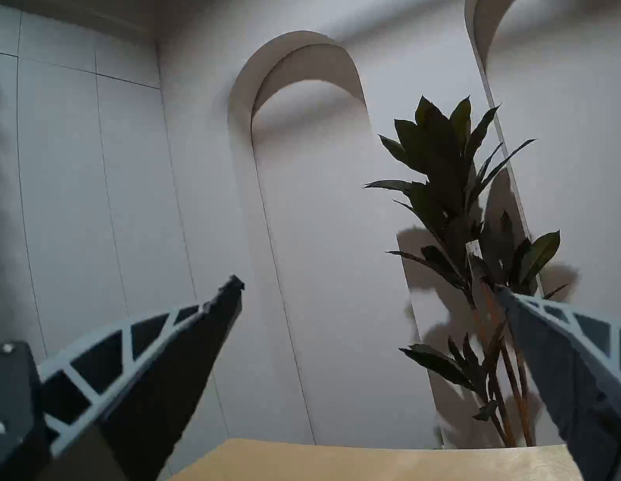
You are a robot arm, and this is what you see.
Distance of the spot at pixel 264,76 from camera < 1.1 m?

no

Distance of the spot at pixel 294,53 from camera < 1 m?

no

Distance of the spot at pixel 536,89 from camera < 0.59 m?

no

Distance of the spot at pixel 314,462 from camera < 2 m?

yes

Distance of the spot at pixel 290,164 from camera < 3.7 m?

yes

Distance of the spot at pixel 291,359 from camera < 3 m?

yes

